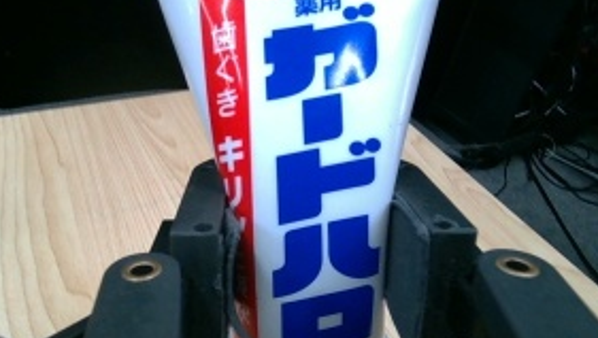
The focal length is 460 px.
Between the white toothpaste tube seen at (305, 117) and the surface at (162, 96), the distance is 15.9 in.
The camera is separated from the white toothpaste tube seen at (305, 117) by 2.9 in.
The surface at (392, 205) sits 3.2 in from the camera.
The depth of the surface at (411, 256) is 3.0 in.
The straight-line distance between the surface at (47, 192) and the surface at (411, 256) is 12.9 in.
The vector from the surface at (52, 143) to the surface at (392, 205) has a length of 14.5 in.
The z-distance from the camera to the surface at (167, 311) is 2.3 in.
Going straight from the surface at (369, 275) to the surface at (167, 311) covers 1.6 in.
